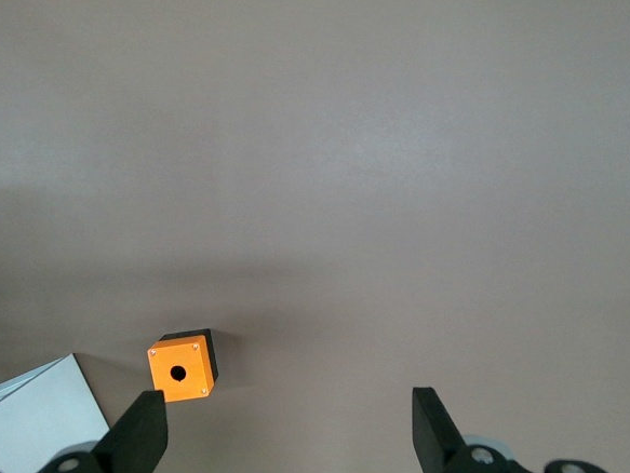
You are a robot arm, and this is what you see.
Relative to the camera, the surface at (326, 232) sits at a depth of 61 centimeters.
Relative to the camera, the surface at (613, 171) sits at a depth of 59 centimeters.
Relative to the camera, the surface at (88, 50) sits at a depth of 58 centimeters.
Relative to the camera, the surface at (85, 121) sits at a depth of 59 centimeters.
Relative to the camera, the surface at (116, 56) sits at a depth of 58 centimeters.
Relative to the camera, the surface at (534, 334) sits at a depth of 62 centimeters.
